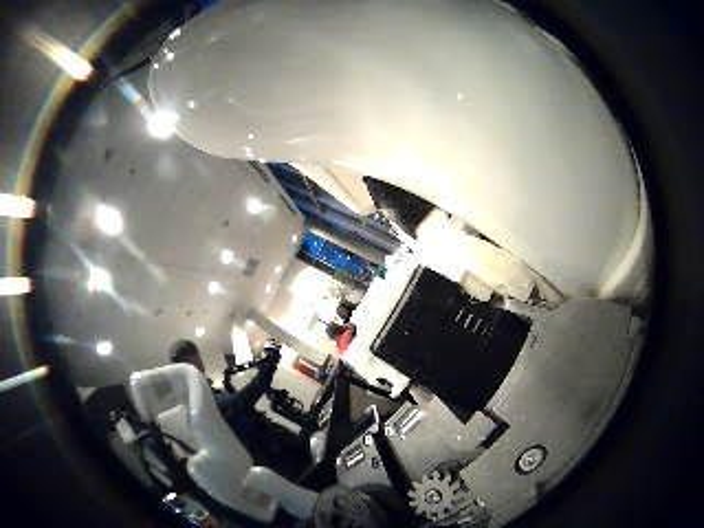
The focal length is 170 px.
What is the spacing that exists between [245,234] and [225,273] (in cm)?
111.2

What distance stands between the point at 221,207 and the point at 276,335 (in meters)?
4.174

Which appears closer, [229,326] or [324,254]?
[229,326]

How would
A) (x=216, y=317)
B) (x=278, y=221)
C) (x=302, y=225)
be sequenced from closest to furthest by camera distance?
(x=216, y=317), (x=278, y=221), (x=302, y=225)

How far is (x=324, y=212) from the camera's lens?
16.223 ft

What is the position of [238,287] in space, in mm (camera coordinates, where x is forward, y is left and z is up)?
(4076, 3185, -747)

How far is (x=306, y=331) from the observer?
526.5 centimetres

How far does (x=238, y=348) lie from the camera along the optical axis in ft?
10.139

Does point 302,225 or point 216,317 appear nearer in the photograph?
point 216,317

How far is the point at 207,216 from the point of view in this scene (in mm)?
2564

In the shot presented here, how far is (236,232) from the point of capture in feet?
11.217

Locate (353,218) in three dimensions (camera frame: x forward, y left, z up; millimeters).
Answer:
(4968, -23, 1265)

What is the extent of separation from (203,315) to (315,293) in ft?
11.658

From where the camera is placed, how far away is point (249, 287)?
4505 millimetres

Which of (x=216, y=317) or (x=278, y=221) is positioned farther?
(x=278, y=221)

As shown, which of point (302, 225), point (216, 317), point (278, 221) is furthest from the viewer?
point (302, 225)

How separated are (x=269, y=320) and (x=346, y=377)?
16.802 ft

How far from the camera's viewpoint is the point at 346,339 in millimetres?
1777

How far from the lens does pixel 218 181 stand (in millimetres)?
2481

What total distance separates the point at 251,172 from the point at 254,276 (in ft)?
9.584

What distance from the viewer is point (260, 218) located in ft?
13.142

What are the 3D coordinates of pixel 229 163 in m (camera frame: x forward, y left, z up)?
(2.514, 2.425, 1.917)

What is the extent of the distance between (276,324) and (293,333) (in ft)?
2.179
